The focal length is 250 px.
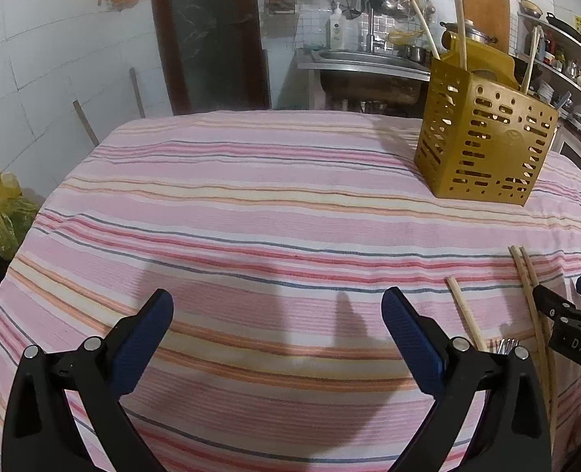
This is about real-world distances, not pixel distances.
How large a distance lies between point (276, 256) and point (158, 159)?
0.206m

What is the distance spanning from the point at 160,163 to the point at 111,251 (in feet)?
0.438

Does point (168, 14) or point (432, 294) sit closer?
point (432, 294)

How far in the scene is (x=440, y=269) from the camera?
0.545 ft

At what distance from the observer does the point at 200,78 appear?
1271 mm

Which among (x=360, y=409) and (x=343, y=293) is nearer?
(x=360, y=409)

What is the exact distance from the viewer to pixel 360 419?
0.342 ft

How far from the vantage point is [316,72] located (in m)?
0.864

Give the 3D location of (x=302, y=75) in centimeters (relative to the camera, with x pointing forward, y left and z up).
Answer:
(123.5, -8.2, 90.6)

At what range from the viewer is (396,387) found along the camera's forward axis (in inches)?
4.53

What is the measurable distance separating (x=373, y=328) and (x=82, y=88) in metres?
1.488

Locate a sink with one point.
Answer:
(370,60)

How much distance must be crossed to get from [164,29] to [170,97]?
479 mm

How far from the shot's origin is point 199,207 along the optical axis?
0.695 feet

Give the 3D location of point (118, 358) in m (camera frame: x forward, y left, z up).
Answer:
(0.059, 0.052, -0.039)

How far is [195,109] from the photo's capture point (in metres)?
1.435

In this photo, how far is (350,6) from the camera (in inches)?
33.95

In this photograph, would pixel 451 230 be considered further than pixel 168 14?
No
